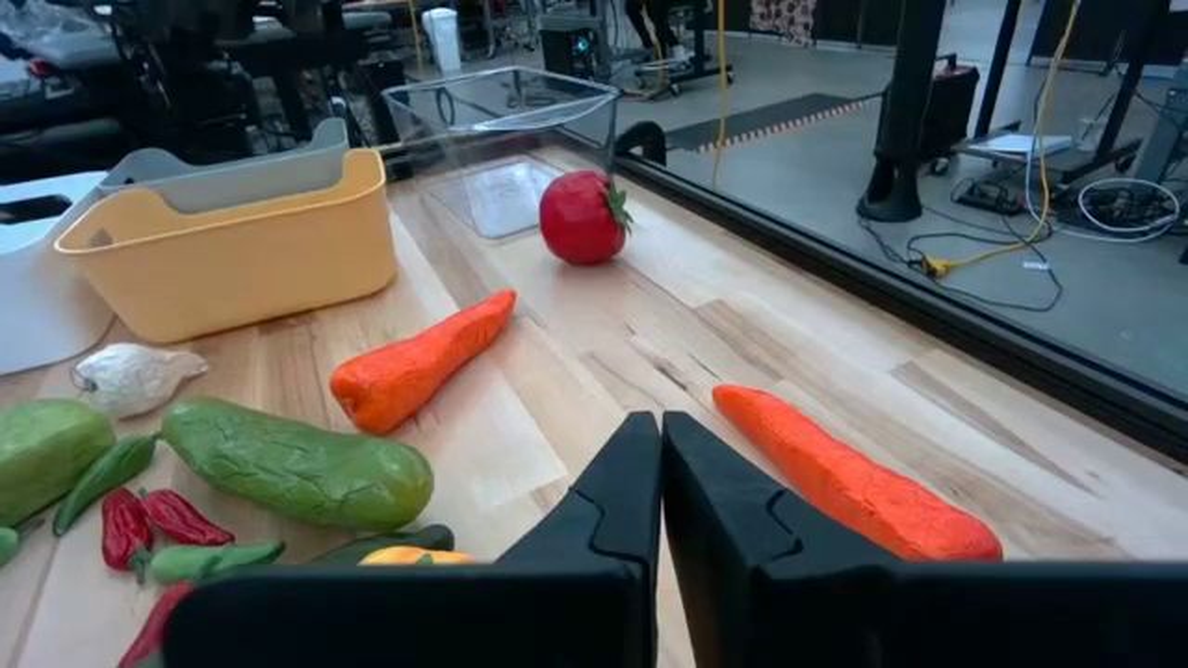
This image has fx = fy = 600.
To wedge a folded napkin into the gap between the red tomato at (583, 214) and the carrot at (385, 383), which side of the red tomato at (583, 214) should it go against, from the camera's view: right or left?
left
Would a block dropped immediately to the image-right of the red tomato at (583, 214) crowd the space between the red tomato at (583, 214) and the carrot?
no
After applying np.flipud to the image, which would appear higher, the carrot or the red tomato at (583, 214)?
the carrot
